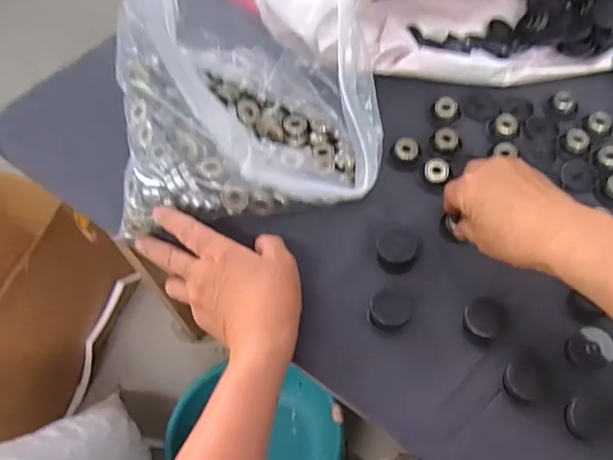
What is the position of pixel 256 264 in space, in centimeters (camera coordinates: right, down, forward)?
(-3.4, 2.8, 38.3)

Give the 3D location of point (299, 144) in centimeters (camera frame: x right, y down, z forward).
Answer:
(-0.2, -7.5, 49.2)

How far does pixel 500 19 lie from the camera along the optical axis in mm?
577

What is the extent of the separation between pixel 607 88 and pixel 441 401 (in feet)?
1.269

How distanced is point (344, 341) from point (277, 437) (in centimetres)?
49.5

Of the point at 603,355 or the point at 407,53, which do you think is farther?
the point at 407,53

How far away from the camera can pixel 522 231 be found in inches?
12.89

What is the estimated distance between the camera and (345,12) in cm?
40.0

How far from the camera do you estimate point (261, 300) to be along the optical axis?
1.206ft

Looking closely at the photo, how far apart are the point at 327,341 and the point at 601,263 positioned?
0.196m

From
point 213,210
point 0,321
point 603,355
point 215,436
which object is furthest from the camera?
point 0,321

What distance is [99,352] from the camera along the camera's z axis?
2.975ft

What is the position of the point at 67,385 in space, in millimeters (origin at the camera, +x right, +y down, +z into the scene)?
(-387, 260, 859)

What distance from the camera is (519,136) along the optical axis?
0.489 metres

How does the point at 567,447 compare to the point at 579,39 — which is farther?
the point at 579,39

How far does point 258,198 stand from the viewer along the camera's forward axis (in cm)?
44.2

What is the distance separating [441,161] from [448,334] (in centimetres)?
16.4

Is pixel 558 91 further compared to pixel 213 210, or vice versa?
pixel 558 91

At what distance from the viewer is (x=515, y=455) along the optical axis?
0.332m

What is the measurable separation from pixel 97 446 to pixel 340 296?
0.454 meters

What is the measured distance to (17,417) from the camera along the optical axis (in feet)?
2.570

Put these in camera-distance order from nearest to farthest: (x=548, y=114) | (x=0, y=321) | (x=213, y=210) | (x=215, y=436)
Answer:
(x=215, y=436) < (x=213, y=210) < (x=548, y=114) < (x=0, y=321)

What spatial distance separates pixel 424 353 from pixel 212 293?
16.8 centimetres
